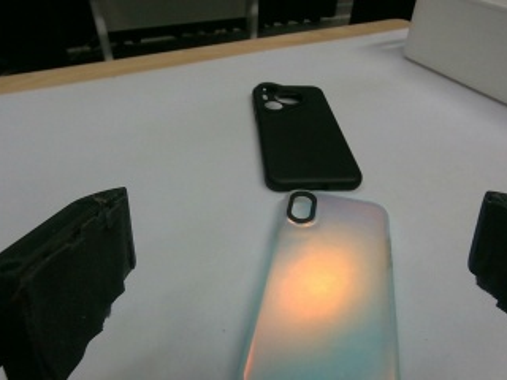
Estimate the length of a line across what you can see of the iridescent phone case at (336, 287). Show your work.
Real size: about 7.7 cm
Edge pixels: (265, 287), (392, 287)
Size in pixels = 392 - 265 = 127 px
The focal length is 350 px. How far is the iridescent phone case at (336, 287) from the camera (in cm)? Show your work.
Distance = focal length * real size / size in pixels = 350 * 7.7 / 127 = 21.2 cm
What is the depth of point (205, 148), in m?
0.30
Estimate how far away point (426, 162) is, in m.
0.31
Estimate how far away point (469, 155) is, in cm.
32.0
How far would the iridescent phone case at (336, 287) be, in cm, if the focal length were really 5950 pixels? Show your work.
Distance = focal length * real size / size in pixels = 5950 * 7.7 / 127 = 360.7 cm
